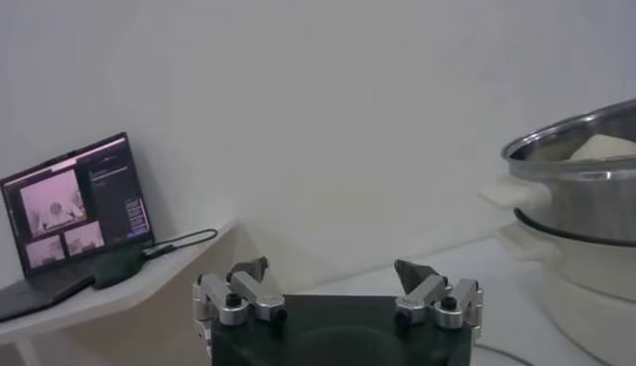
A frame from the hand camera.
Are the camera and the spot at pixel [444, 179] separated by more than 40 centimeters? Reply YES or NO.

YES.

At what distance from the camera does the spot at pixel [436, 22] appear in centimeters?

Approximately 65.3 centimeters.

Camera distance of the spot at pixel [156, 312] in centimeters?

Approximately 83.0 centimeters.

Relative to the camera, is the spot at pixel [142, 225] farther off than the spot at pixel [547, 15]? Reply YES or NO.

YES.

Which is closer to where the photo was taken from, the spot at pixel [361, 120] or the spot at pixel [579, 198]?

The spot at pixel [579, 198].

